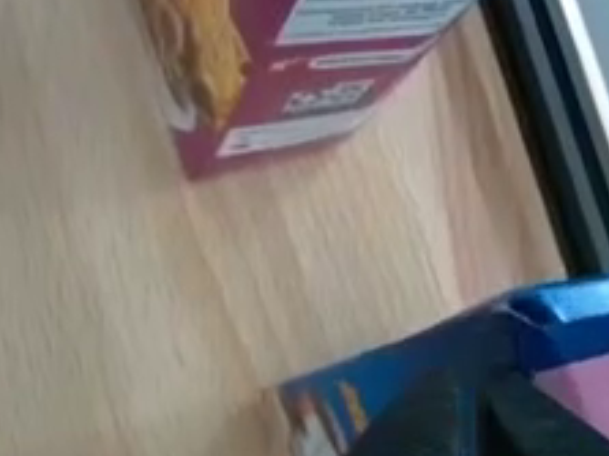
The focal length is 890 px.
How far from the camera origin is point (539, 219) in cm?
29.7

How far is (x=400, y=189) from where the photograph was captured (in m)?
0.240

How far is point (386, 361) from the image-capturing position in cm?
13.8

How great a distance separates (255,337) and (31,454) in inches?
2.23

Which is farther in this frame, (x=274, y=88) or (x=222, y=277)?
(x=222, y=277)

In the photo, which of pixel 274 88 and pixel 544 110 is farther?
pixel 544 110

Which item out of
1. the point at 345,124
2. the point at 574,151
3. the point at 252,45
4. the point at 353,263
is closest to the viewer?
the point at 252,45

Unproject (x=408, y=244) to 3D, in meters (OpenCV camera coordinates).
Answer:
(0.028, 0.004, 0.236)

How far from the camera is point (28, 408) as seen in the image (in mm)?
203

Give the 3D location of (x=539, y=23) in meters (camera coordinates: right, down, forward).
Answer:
(0.081, -0.070, 0.301)

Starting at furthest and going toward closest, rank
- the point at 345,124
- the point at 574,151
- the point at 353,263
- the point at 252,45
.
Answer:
the point at 574,151 > the point at 353,263 > the point at 345,124 > the point at 252,45

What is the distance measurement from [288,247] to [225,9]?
7.9 centimetres

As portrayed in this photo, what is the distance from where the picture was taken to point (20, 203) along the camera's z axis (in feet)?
0.702

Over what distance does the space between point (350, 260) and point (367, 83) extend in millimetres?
64

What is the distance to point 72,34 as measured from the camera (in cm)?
22.8

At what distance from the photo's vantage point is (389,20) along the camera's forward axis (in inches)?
5.92

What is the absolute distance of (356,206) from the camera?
0.772 ft

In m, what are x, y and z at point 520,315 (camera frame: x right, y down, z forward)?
(0.026, 0.010, 0.104)

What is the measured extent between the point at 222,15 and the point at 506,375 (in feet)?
0.308

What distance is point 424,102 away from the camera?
297 millimetres
